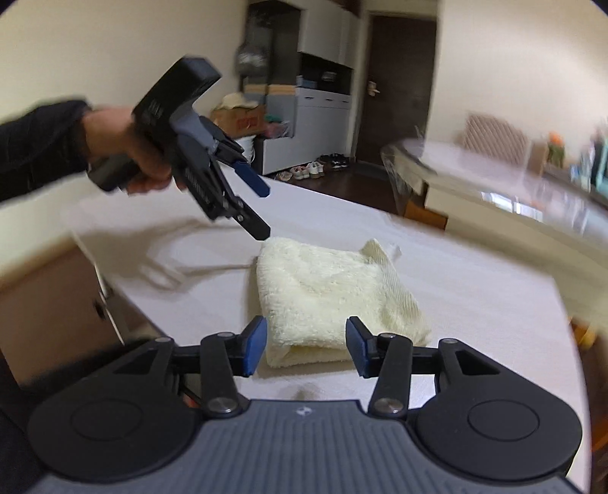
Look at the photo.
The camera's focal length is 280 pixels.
Input: Less than 0.03 metres between the lens and the surface at (220,410)? Write 1 for yes and 0 for no.
Output: 0
Input: If I'm looking through this camera, how far away is the surface at (341,101)? (Unit: m) Leave out the unit.
Output: 2.97
Input: So how far away from us is the surface at (371,122) in this picture? (Unit: m) Leave out the unit.
Output: 3.29
Input: What's the z-distance of the surface at (355,112) from the camera? (Unit: m) Leave out the unit.
Output: 3.24
Input: How far away from the viewer does the surface at (202,148) sit? (Unit: m) Leave out the unit.
Output: 0.24
Input: In terms of depth, which comes first from the camera: the surface at (429,95) or the surface at (181,48)?
Output: surface at (181,48)
